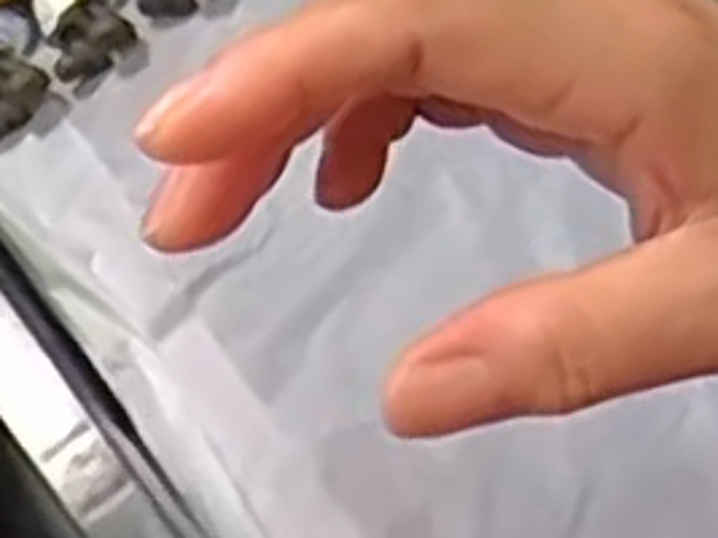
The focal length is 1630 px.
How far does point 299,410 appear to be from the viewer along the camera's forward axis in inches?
17.19

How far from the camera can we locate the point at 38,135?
0.481m

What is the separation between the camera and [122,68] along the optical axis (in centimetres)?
48.9

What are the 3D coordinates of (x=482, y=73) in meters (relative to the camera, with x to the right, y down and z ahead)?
(0.019, -0.030, 0.247)

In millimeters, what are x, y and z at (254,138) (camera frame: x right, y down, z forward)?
(-15, -19, 242)

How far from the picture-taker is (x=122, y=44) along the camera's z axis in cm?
48.7

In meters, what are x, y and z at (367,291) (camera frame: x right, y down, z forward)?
(0.002, 0.006, 0.447)

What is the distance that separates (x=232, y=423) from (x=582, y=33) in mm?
215

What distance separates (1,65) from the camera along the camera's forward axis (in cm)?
47.8

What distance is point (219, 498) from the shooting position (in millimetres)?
428

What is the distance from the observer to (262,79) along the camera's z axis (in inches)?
9.40

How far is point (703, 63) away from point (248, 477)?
0.215 m

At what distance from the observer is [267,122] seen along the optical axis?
241 mm

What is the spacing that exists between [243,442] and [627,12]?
215 millimetres

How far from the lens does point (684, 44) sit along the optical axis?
25.2 centimetres
